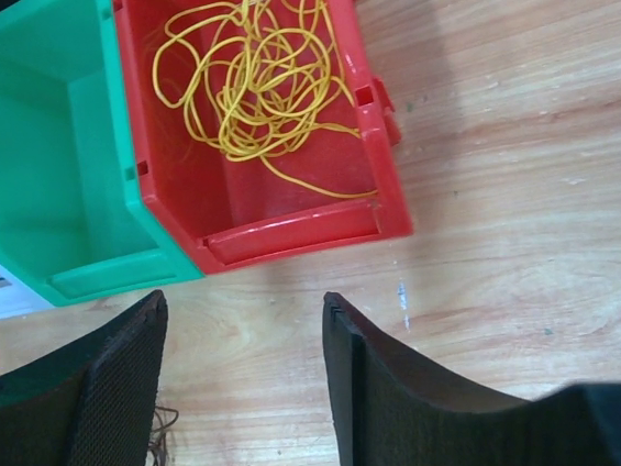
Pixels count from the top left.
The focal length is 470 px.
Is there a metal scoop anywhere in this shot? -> No, there's no metal scoop in view.
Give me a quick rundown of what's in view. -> A red bin holding a loose tangle of yellow cord sits on a wood-grain surface, next to a green bin with nothing visible in it. Part of a whitish object shows at the left edge, and some thin dark strands lie at the lower left. Two black gripper fingers come in from the bottom.
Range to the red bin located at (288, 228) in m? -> 0.244m.
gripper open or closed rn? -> It's open, with a clear gap between the fingers.
